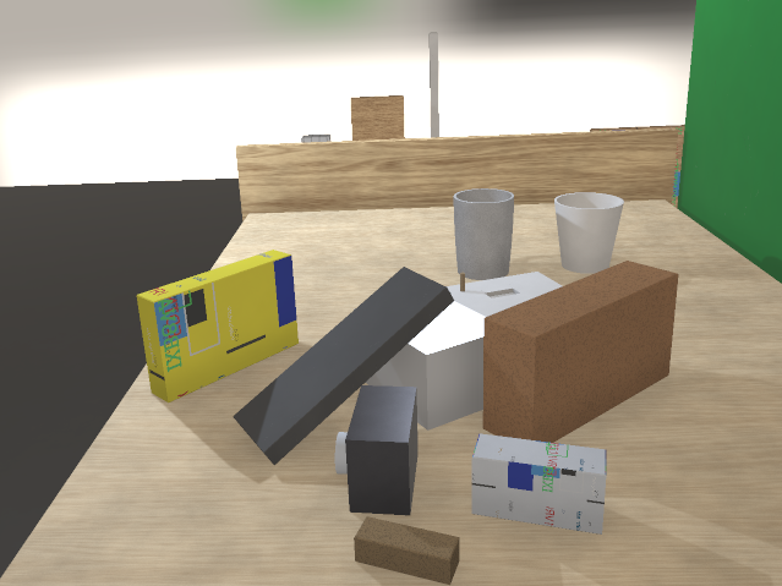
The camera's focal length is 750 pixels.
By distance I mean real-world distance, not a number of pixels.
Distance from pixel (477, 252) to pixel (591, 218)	143 mm
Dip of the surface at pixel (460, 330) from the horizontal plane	0°
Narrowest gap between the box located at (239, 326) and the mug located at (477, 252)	260 mm
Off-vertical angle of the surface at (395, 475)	0°
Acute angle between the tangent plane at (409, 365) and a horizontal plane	90°
